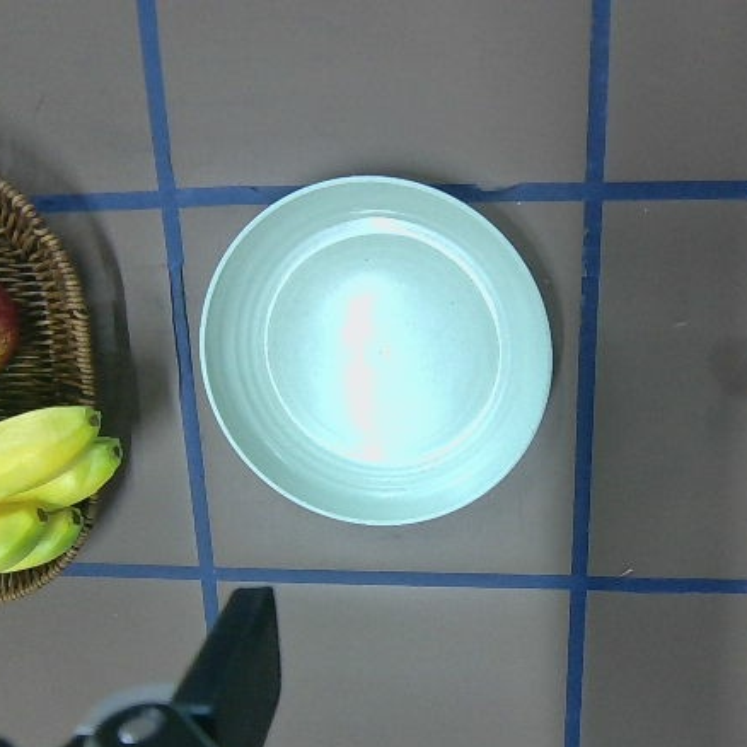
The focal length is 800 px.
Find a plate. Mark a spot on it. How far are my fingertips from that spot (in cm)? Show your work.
Where the fingertips would meet: pixel (516, 600), depth ≈ 15.9 cm
Plate: pixel (374, 336), depth ≈ 45.8 cm
Forward = object depth - fingertip depth = 45.8 - 15.9 = 29.9 cm
Right of the fingertips ≈ -6.0 cm
Down from the fingertips ≈ -7.9 cm
Total distance = √(forward² + right² + down²) = √(29.9² + (-6.0)² + (-7.9)²) = 31.5 cm
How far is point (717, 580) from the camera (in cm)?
49.1
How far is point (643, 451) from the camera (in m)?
0.47
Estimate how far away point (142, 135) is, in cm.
44.3
